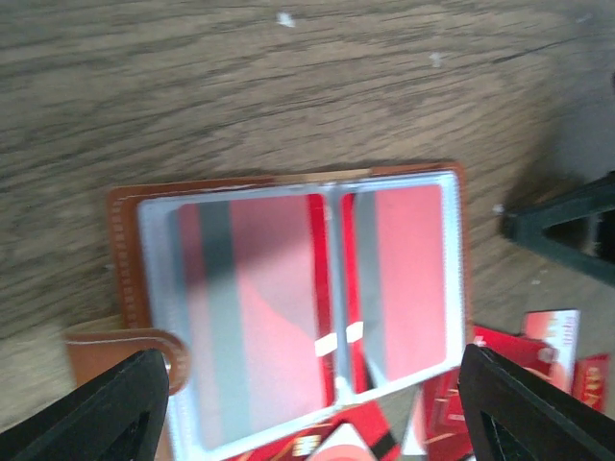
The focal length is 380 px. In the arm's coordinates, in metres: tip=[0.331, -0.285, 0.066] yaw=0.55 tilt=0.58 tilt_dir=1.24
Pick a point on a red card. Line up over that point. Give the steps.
Red card: pixel (590, 388)
Where the gripper would land: (256, 322)
Error right in the picture ≈ 0.250 m
Error up in the picture ≈ -0.091 m
Picture right, in the arm's axes = (cos(yaw), sin(yaw)) = (cos(0.55), sin(0.55)) = (0.853, 0.523)
Picture up, in the arm's axes = (-sin(yaw), cos(yaw)) = (-0.523, 0.853)
Move = error right × picture right + error up × picture up = 0.250 × (0.853, 0.523) + (-0.091) × (-0.523, 0.853) = (0.261, 0.053) m
New position = tip + move = (0.331, -0.285) + (0.261, 0.053) = (0.592, -0.232) m
Length of the move = √(0.261² + 0.053²) = 0.266 m
Lined up before the move (within 0.02 m)? 0.266 ≥ 0.02, so no
